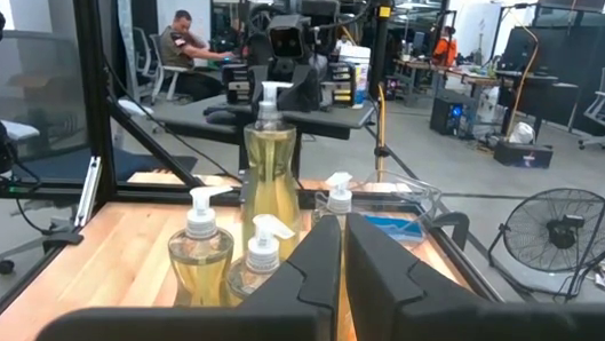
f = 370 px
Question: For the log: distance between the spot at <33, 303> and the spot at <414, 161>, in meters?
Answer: 3.852

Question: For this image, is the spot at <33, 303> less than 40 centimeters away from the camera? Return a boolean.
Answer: false

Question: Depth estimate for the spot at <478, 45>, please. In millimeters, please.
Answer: 5524

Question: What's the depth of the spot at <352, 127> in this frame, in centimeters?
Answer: 115.3

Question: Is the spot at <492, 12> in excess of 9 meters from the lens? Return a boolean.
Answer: false

